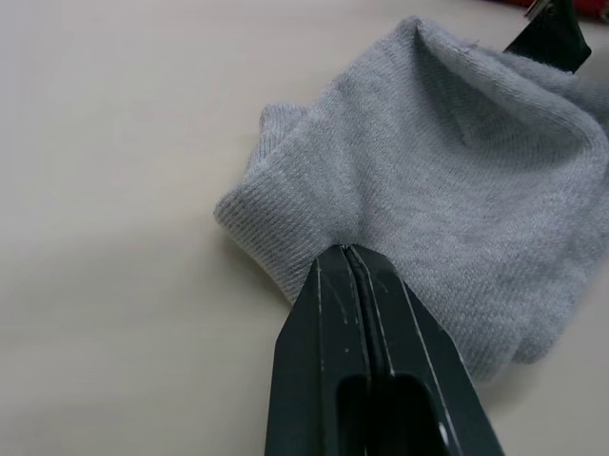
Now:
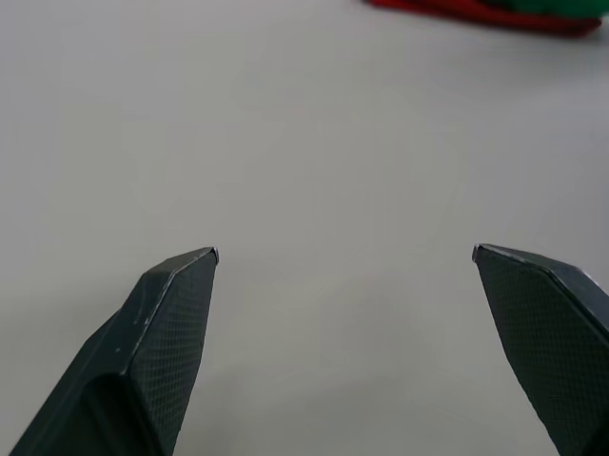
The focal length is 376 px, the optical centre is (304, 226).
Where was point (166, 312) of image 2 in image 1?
on the gripper
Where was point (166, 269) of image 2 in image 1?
on the gripper
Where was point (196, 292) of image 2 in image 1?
on the gripper
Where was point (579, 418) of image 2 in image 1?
on the gripper
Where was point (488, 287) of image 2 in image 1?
on the gripper
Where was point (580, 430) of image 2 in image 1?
on the gripper
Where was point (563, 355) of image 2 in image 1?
on the gripper
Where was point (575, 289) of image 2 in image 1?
on the gripper
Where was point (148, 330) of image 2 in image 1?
on the gripper
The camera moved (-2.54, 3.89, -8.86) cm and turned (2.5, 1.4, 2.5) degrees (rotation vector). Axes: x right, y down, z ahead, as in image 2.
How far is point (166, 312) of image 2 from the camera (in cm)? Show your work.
Same point in image 1: it moves with the camera, so can't triangulate
Depth by eye ≈ 6.8 cm
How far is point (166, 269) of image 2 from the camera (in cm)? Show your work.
Same point in image 1: it moves with the camera, so can't triangulate
Depth by eye ≈ 7.5 cm
